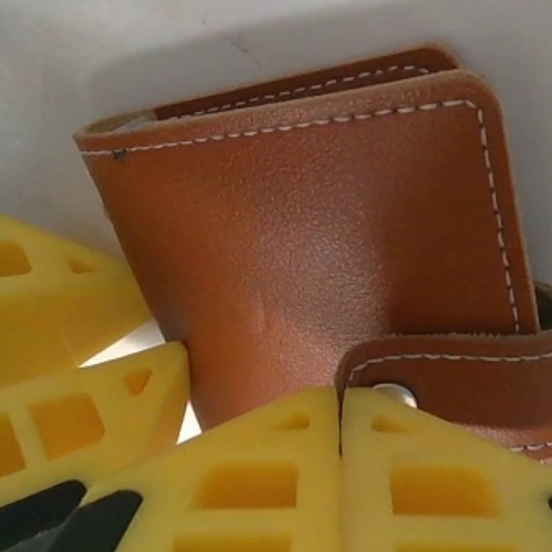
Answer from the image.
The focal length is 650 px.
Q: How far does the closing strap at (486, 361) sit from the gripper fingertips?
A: About 2.2 cm from the closing strap at (486, 361).
